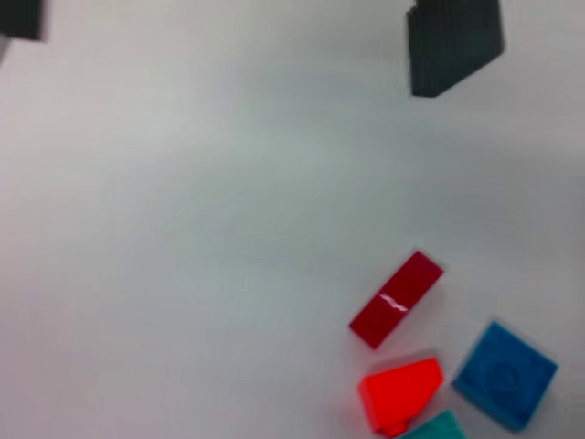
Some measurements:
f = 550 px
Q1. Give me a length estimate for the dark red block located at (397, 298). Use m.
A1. approximately 0.047 metres

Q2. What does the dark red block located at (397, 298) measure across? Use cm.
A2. approximately 1.5 centimetres

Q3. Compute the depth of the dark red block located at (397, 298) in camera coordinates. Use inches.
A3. approximately 9.4 inches

